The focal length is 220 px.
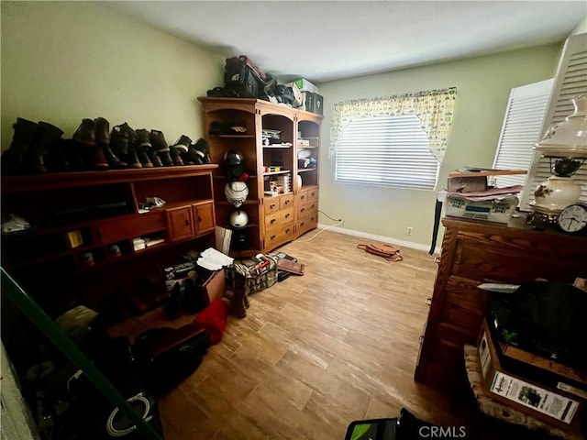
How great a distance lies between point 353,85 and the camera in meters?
3.03

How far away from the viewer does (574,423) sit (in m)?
0.72

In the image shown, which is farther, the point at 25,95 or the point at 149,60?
the point at 149,60

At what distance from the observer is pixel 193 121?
7.46 feet

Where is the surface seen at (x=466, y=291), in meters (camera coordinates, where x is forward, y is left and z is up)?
(1.05, -0.83, -0.34)

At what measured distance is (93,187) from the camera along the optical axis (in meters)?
1.69

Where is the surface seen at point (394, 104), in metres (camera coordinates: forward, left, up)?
(2.77, -1.28, 1.45)

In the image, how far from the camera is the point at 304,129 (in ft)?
11.4

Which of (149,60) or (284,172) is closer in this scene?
(149,60)

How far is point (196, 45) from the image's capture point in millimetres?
2152

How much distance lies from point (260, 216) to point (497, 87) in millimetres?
2872

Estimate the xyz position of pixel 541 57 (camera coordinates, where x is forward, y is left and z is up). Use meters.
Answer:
(2.08, -2.35, 1.54)

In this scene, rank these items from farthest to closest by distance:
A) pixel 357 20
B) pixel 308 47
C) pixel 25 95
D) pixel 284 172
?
pixel 284 172 → pixel 308 47 → pixel 357 20 → pixel 25 95

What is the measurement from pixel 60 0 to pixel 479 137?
3778 millimetres

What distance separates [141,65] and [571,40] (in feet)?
9.02

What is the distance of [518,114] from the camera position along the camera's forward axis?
195cm

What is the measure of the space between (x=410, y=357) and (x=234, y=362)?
3.82 ft

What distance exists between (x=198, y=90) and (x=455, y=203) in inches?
97.3

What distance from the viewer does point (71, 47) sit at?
59.6 inches

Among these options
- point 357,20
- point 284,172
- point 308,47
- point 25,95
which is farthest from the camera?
point 284,172

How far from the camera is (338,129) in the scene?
3244 millimetres

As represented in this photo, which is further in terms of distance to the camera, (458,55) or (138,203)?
(458,55)

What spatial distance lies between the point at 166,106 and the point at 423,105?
9.23 ft
